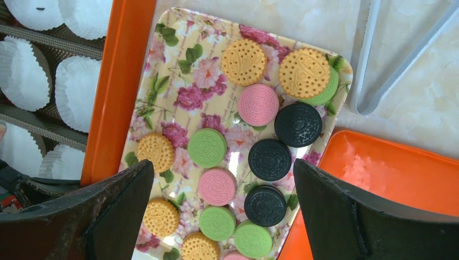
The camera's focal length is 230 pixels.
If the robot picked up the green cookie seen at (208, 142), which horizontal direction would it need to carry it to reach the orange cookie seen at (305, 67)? right
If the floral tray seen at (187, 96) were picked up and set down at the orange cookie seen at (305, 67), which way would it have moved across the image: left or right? right
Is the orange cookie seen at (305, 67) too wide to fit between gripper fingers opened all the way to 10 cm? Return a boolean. false
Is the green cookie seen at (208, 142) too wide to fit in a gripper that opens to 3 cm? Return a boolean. true
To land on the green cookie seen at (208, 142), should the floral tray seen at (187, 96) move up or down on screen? down
